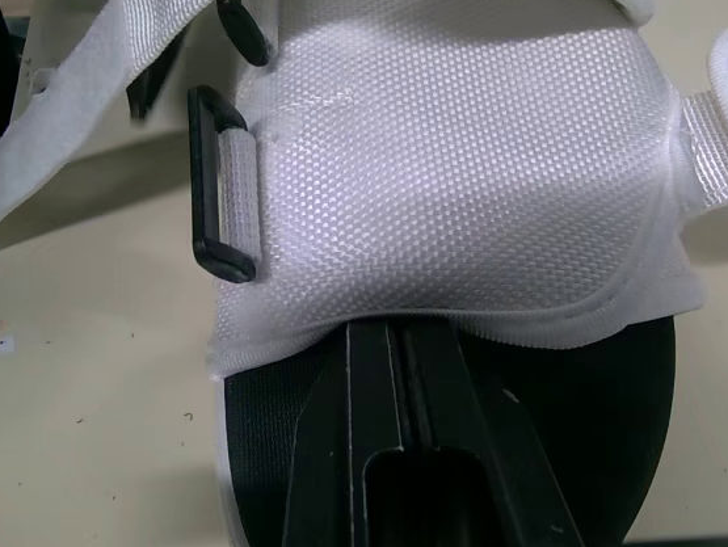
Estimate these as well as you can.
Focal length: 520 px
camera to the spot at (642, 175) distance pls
~9.2 centimetres.
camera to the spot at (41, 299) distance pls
~12.4 centimetres.
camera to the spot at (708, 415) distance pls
~11.7 centimetres.
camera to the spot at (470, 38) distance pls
~10.5 centimetres.
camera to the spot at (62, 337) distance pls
~12.0 centimetres.
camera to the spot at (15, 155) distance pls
~12.9 centimetres.
